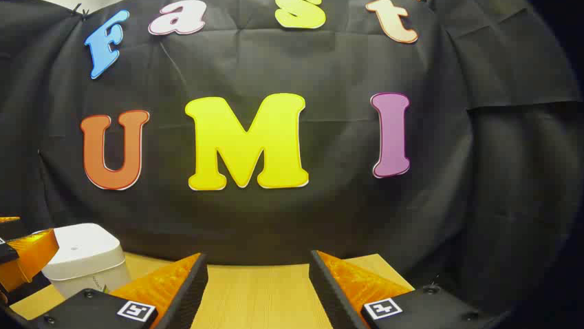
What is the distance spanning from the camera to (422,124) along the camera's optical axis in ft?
2.252

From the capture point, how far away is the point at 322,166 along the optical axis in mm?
654

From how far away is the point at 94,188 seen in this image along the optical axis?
0.581 metres

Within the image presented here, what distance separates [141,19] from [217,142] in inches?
29.84

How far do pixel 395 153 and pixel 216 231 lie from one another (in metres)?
0.649

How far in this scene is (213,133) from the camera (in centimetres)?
61.9

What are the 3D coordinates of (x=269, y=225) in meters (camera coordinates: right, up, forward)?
(-0.066, -0.215, 0.659)

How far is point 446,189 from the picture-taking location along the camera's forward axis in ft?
2.319

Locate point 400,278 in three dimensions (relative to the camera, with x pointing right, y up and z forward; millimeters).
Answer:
(351, -394, 534)

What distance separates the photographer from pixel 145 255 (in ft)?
2.027

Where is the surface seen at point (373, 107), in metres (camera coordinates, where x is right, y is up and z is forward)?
(0.272, 0.208, 0.668)

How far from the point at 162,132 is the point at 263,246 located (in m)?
0.538

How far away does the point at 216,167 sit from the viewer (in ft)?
2.048

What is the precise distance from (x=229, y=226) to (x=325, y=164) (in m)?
0.368

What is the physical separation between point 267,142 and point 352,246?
1.627 feet

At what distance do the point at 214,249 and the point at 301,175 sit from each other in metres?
0.409

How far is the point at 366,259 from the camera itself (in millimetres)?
689

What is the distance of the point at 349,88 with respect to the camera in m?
0.663
